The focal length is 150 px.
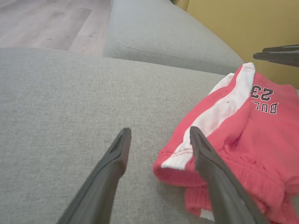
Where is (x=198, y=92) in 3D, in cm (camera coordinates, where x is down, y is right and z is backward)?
(-3.3, 8.6, -26.0)

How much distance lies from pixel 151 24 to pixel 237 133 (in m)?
0.578

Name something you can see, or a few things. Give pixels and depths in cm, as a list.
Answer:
- garment [259, 133]: 14.2 cm

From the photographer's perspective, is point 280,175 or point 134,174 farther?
point 134,174

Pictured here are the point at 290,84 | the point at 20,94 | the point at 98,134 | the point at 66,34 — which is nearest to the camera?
the point at 98,134

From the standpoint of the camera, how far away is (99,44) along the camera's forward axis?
122.5cm

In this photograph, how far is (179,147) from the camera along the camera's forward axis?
0.120m

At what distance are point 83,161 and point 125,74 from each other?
16.9 cm

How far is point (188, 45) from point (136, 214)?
543mm

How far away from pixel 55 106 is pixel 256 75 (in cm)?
33.5

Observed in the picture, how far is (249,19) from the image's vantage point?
2.191ft

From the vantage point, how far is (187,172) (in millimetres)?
107

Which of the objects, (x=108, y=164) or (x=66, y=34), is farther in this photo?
(x=66, y=34)

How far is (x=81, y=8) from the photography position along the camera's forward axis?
6.189 ft

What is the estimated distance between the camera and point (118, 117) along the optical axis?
0.183 m

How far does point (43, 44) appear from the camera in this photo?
105.0cm

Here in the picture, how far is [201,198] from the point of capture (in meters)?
0.106

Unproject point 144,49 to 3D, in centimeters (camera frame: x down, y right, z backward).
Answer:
(-19.1, -1.4, -47.8)
